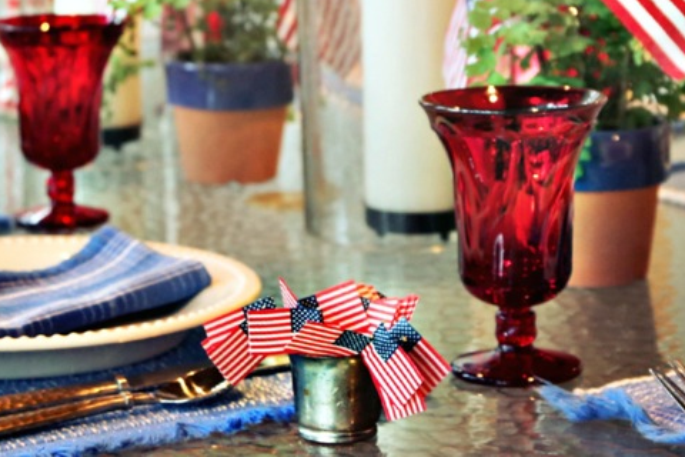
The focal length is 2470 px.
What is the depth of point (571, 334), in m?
1.502
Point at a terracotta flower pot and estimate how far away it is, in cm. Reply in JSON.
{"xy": [618, 206], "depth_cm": 160.9}
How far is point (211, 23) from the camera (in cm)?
200.9
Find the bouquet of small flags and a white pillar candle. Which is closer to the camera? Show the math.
Bouquet of small flags: at (334, 336), depth ≈ 128.2 cm
White pillar candle: at (407, 54), depth ≈ 172.8 cm
Compare the depths: 128.2 < 172.8
Answer: bouquet of small flags
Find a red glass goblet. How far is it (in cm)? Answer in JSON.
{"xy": [514, 212], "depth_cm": 137.7}
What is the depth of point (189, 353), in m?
1.446
